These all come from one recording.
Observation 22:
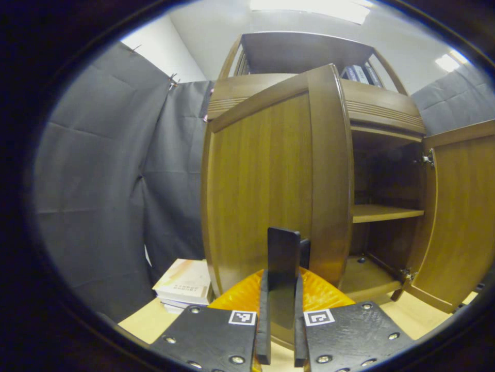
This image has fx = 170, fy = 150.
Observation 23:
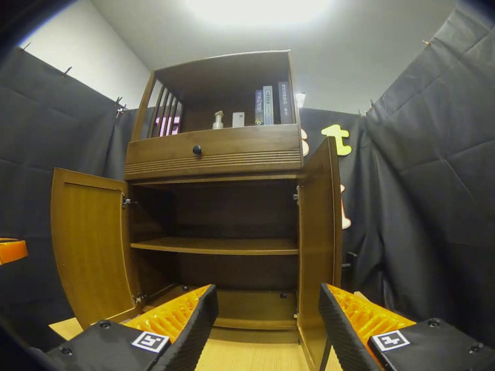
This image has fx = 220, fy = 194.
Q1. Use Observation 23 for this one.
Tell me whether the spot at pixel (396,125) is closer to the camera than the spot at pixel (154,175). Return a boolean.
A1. False

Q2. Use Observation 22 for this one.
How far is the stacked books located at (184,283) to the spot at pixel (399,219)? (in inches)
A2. 29.8 in

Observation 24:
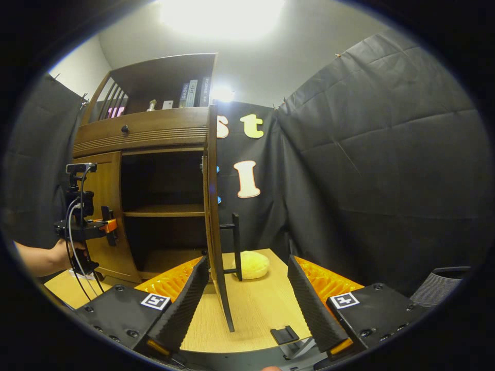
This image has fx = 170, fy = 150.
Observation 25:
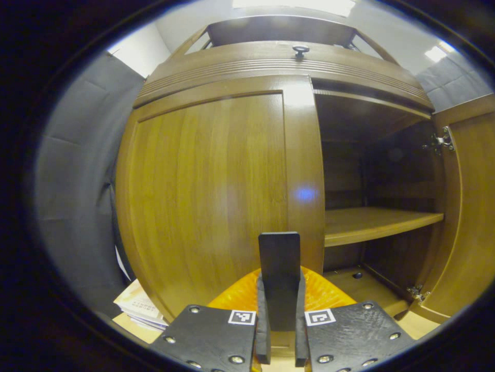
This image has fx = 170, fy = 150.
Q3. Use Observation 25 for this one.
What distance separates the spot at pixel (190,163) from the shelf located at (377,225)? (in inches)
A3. 11.2 in

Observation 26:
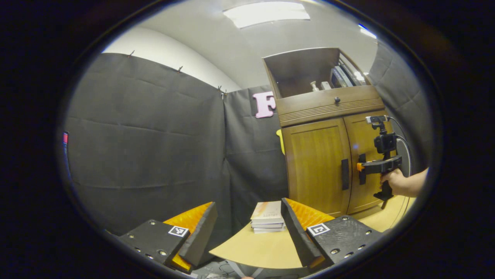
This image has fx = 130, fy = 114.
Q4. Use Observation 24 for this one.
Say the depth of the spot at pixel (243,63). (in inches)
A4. 50.0 in

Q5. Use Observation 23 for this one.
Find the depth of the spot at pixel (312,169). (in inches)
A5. 14.5 in

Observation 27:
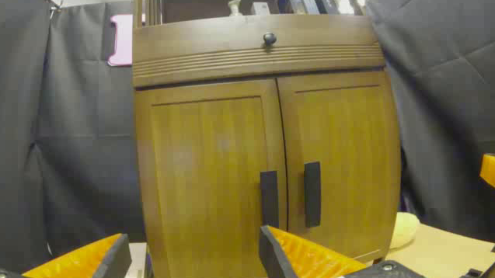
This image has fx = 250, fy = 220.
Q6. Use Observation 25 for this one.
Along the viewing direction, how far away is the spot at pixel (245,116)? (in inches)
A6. 7.2 in

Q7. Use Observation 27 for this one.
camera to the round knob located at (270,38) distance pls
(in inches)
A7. 11.7 in

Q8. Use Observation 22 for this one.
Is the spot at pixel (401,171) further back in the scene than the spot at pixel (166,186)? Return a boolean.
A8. False

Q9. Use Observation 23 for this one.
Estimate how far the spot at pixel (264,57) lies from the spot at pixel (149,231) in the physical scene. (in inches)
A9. 34.1 in

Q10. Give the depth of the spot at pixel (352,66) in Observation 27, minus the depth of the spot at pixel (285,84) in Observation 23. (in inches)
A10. -16.5 in

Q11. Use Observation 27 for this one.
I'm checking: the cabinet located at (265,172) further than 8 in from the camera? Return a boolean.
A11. True

